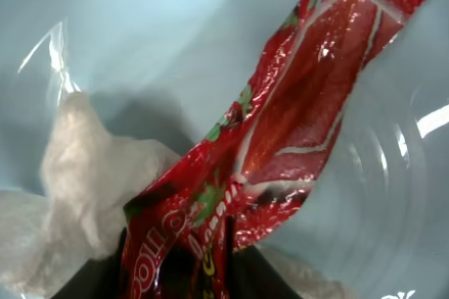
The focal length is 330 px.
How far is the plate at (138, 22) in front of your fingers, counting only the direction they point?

2.1 centimetres

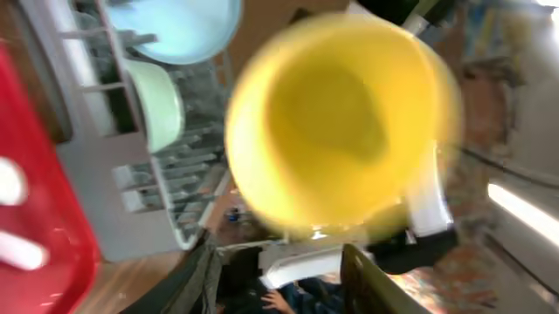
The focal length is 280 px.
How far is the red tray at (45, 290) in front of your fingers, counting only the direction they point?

11.3 centimetres

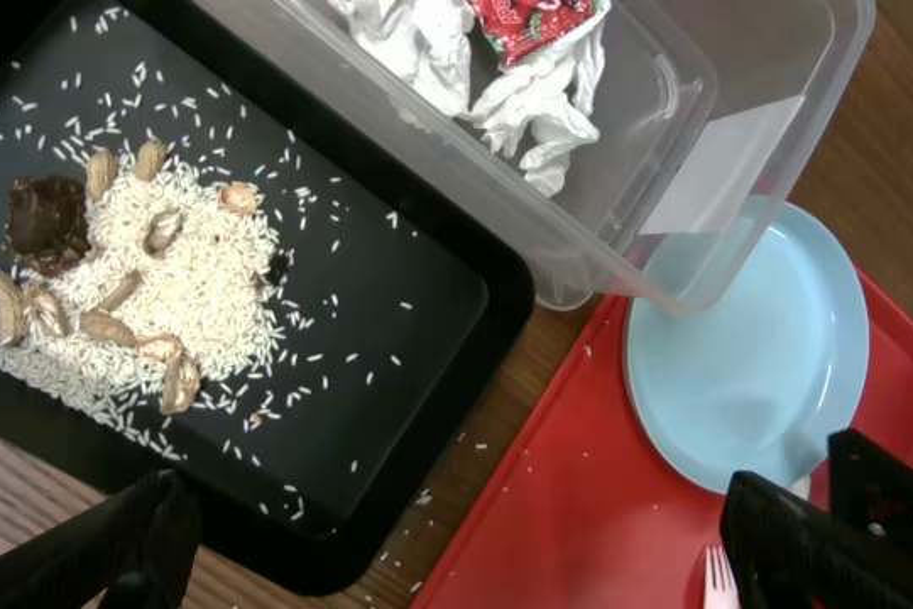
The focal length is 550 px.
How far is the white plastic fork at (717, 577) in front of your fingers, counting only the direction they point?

16.4 centimetres

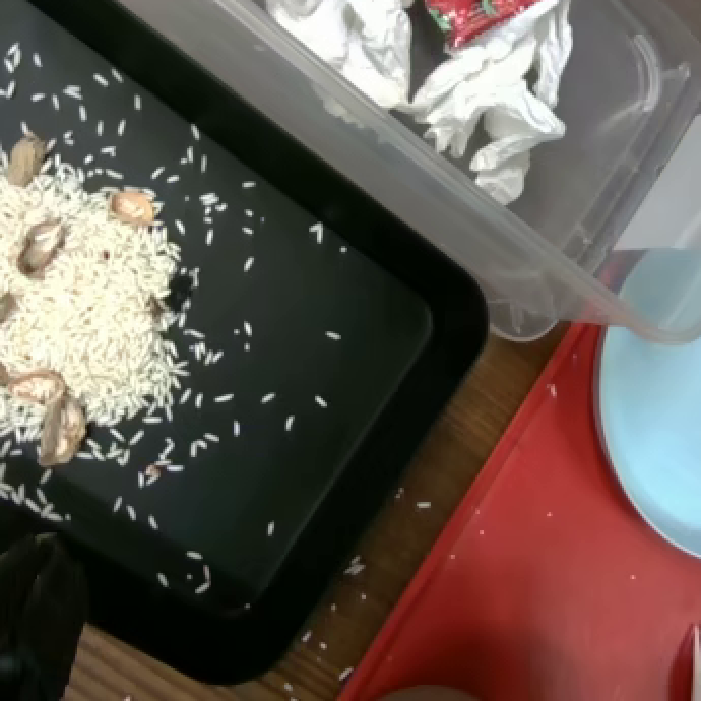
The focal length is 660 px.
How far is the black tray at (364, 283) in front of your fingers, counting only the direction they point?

20.7 centimetres

